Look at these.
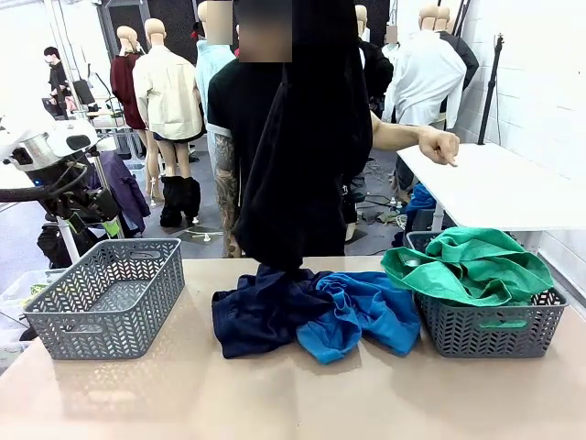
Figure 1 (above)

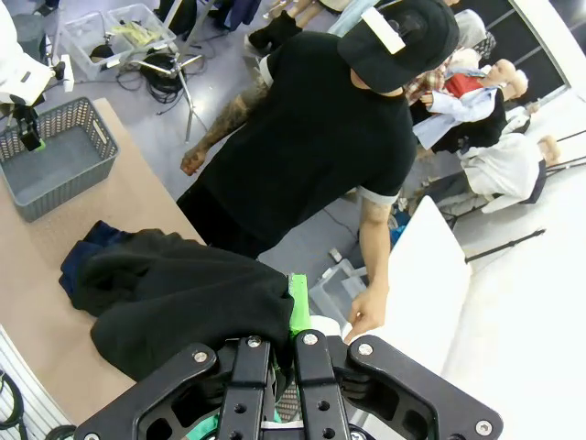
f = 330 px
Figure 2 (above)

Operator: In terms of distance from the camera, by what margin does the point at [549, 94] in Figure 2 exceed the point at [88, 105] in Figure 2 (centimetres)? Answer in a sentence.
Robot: The gap is 322.9 centimetres.
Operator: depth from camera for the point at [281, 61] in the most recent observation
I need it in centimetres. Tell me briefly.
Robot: 74.4 centimetres.
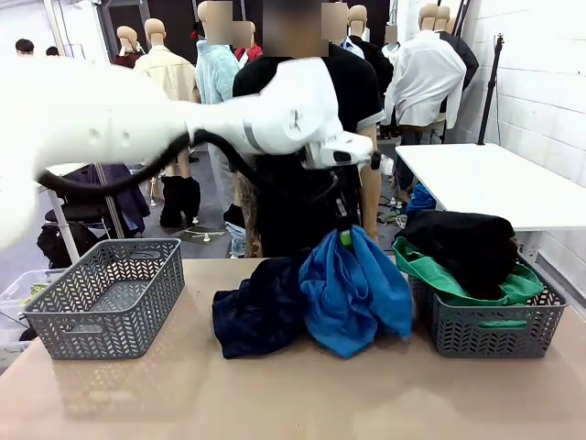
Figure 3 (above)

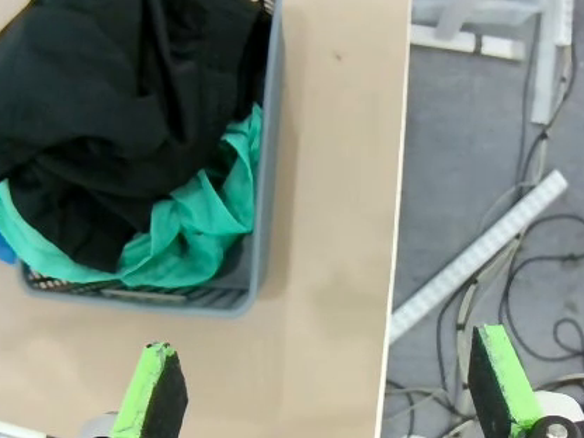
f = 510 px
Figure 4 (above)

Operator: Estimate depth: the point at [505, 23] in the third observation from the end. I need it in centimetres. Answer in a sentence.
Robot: The depth is 373.4 centimetres.
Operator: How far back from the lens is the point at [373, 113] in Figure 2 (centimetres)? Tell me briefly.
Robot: Roughly 69.1 centimetres.
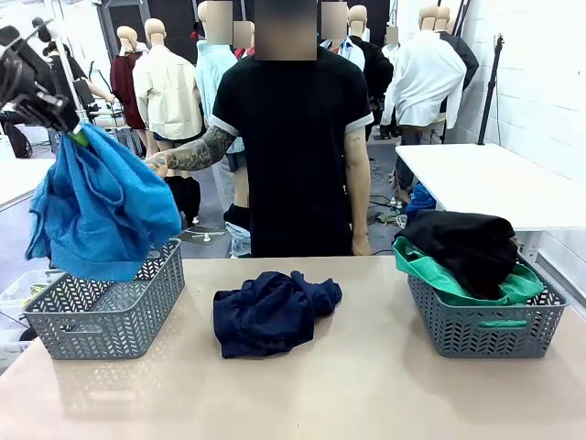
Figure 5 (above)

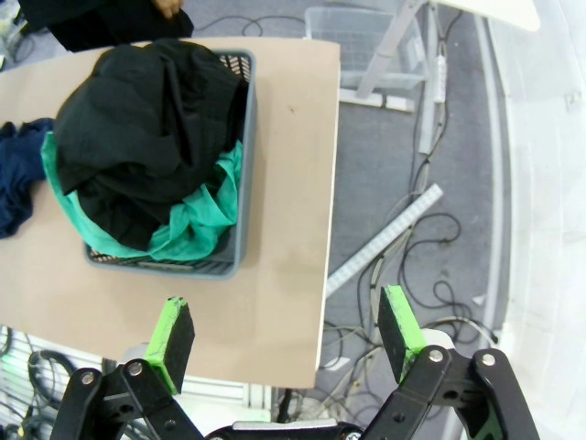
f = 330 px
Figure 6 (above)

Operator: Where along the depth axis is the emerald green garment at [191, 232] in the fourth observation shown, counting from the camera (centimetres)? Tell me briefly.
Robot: Maybe 43.5 centimetres.
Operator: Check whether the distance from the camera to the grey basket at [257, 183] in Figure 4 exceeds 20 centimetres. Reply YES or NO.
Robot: YES.
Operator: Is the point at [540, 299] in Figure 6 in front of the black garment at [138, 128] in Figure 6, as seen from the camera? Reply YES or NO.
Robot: NO.
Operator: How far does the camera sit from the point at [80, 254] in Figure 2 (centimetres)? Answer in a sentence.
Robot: It's 65.6 centimetres away.
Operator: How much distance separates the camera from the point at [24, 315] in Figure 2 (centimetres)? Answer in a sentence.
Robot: That's 57.5 centimetres.
